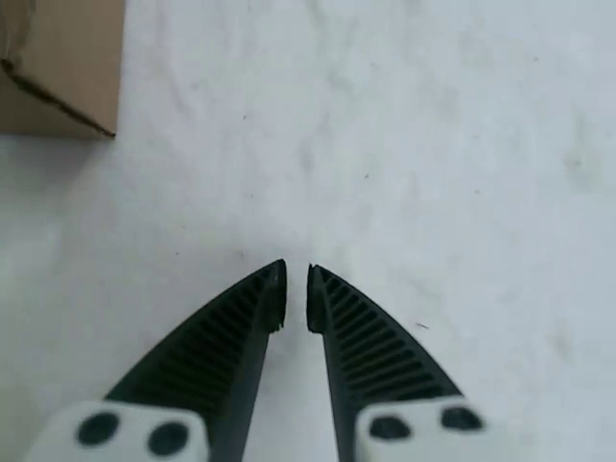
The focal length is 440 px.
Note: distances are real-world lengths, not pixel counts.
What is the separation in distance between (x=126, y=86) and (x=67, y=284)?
2.61 inches

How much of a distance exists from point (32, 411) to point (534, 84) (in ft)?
0.629

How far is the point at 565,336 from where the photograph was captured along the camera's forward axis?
0.468 feet

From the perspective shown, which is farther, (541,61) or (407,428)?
(541,61)

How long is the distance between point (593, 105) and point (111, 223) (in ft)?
0.531

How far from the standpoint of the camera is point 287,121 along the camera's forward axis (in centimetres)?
14.3

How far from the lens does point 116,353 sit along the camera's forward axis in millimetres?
138

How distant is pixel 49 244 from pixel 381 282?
10.7 centimetres

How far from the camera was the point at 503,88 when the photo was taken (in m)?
0.144

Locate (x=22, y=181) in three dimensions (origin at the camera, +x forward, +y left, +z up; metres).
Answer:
(0.141, 0.090, 0.014)

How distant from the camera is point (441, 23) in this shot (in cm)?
14.3

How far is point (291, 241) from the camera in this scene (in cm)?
14.2

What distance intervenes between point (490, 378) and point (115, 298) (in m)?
0.122

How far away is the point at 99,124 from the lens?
12.8cm

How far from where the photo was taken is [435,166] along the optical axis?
14.5cm

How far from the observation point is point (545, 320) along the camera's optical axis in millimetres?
143

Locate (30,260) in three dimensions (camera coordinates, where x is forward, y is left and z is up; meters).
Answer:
(0.139, 0.086, -0.011)

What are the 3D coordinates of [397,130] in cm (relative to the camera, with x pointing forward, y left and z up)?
(14.3, -3.1, 3.1)

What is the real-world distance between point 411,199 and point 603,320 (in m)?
0.074

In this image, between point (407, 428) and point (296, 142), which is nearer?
point (407, 428)
